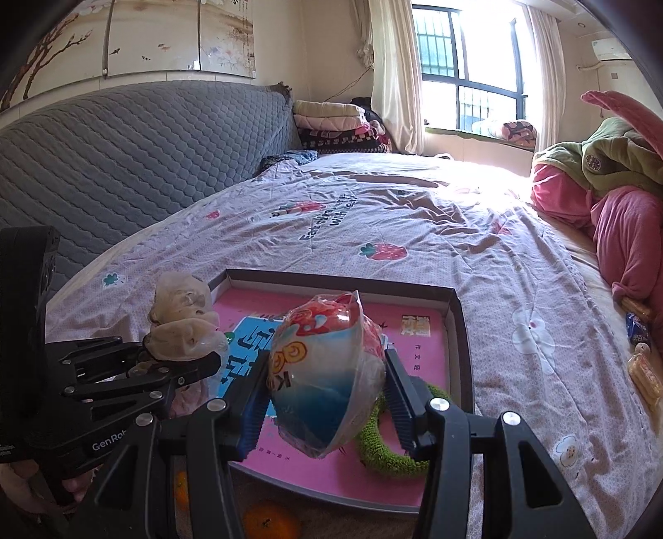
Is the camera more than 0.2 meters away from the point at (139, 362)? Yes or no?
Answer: no
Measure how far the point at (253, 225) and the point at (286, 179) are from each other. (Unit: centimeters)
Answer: around 44.0 centimeters
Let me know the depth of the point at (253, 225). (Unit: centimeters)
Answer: around 51.0 centimeters
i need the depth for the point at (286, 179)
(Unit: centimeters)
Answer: around 86.0 centimeters
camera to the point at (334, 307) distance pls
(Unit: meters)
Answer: around 0.102 meters
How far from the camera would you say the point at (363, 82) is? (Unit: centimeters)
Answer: around 191.2 centimeters
